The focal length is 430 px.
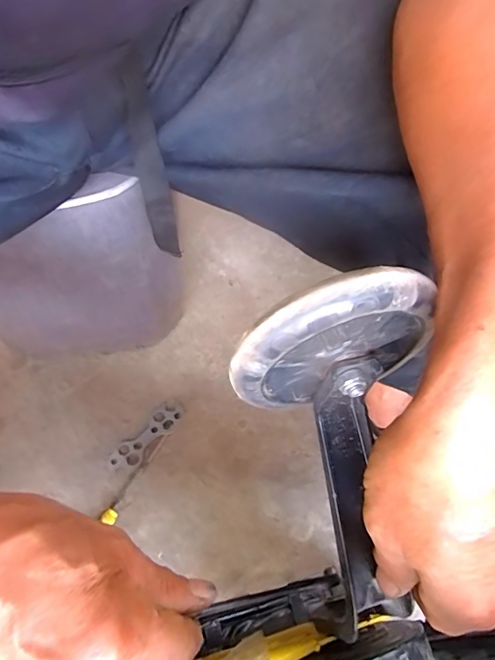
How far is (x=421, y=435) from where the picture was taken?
0.533 ft

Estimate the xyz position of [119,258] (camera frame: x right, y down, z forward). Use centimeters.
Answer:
(-14.0, -7.8, 47.1)

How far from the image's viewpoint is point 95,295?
523mm

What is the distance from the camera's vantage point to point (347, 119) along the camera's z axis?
27.3 cm

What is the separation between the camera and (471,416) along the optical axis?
15.2cm

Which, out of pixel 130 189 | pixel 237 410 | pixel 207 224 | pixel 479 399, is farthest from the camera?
pixel 207 224

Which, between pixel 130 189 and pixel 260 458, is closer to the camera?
pixel 130 189

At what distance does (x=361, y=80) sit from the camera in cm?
26.3

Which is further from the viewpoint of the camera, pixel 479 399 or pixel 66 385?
pixel 66 385

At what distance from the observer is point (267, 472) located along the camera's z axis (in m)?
0.59

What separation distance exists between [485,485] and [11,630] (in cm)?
17.6

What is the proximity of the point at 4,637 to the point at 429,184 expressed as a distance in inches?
9.78

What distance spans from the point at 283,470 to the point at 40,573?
18.27 inches

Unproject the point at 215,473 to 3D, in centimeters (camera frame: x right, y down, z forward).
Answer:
(-4.4, 19.7, 59.5)

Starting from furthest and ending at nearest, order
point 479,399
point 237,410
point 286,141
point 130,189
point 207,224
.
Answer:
1. point 207,224
2. point 237,410
3. point 130,189
4. point 286,141
5. point 479,399

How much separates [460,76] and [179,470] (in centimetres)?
54.3

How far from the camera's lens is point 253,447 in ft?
2.00

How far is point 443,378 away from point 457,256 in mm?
53

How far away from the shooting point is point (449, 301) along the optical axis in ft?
0.57

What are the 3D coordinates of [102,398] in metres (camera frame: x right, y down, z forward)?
(-0.215, 0.102, 0.641)

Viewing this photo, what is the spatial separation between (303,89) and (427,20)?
3.99 inches

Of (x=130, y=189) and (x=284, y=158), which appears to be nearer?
(x=284, y=158)

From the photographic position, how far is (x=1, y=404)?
2.081 feet
